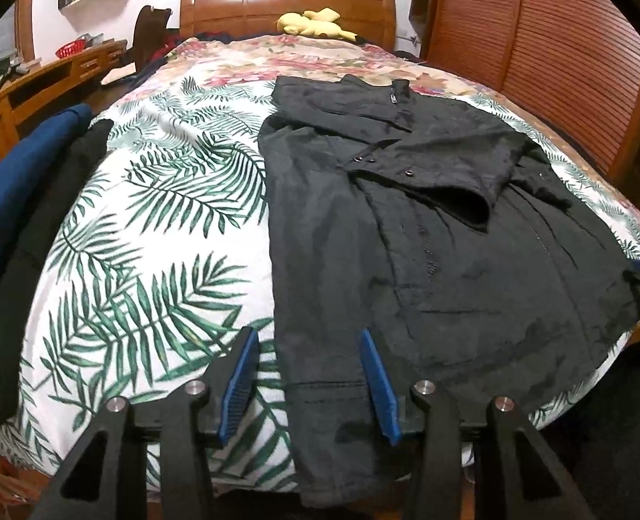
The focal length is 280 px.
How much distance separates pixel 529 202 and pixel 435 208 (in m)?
0.174

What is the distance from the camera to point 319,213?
16.3 cm

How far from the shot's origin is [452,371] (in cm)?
11.6

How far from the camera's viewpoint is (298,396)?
9.9 centimetres

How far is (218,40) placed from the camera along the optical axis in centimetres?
110.1

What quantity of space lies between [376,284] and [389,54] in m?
1.729

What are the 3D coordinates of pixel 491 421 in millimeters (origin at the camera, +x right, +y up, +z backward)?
(51, -47, -60)

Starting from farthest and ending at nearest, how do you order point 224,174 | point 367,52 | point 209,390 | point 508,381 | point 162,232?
1. point 367,52
2. point 224,174
3. point 162,232
4. point 508,381
5. point 209,390

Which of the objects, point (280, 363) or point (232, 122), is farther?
point (232, 122)

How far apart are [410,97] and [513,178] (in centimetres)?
35.1

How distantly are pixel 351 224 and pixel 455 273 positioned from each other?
70 millimetres

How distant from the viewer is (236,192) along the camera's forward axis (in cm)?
21.4

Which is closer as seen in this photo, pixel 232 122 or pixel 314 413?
pixel 314 413

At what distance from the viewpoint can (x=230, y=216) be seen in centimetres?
19.5

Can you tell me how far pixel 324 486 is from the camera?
78mm

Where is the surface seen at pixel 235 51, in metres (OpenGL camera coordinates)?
(-0.390, 0.993, -0.989)

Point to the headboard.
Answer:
(287, 4)

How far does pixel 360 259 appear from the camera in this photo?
5.77 inches
